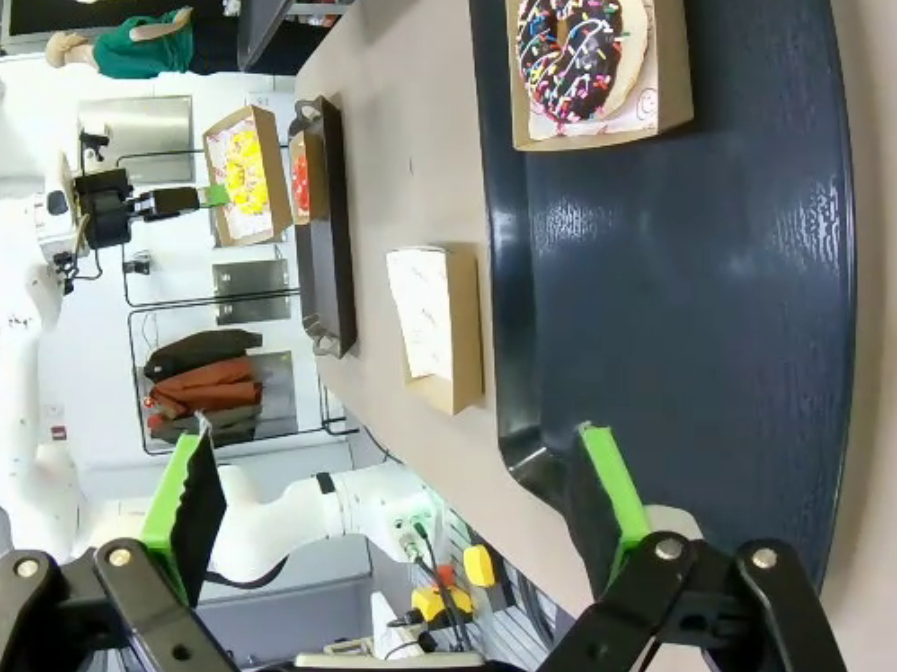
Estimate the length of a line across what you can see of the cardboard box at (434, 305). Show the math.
True span ≈ 15.5 cm
Edge pixels: (430, 246), (443, 412)
Apparent span = sqrt((443 - 430)^2 + (412 - 246)^2) = 167 px
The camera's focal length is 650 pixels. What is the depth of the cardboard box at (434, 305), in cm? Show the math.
Depth = focal length * true span / apparent span = 650 * 15.5 / 167 = 60.3 cm
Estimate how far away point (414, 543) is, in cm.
104.9
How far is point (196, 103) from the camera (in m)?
4.35
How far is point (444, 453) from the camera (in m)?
0.65
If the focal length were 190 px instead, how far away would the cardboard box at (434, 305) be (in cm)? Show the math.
Depth = focal length * true span / apparent span = 190 * 15.5 / 167 = 17.6 cm
